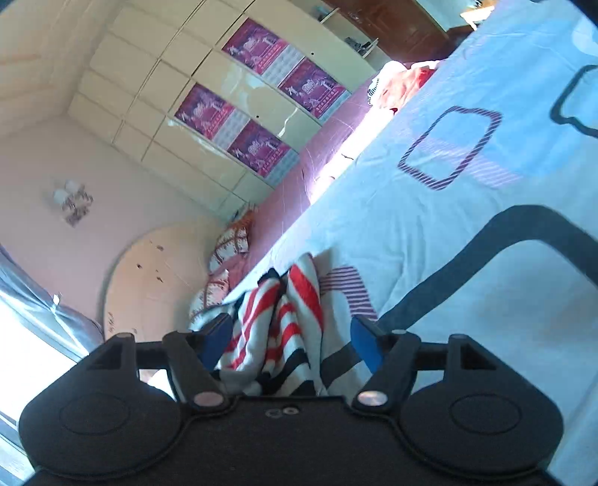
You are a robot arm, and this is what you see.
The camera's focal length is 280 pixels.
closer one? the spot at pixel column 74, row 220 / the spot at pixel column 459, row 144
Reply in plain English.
The spot at pixel column 459, row 144, by the look of it.
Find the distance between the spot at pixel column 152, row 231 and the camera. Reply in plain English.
I'd say 6.2 ft.
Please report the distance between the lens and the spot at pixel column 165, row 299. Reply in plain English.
5.2 ft, roughly.
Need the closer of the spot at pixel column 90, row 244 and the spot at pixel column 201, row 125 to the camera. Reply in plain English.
The spot at pixel column 90, row 244 is nearer the lens.
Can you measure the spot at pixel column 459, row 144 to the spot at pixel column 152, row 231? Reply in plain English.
That's roughly 6.8 ft.
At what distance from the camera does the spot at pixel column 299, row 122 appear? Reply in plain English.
About 7.5 ft from the camera.
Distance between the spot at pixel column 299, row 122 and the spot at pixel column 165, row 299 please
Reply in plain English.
6.0 ft or so.
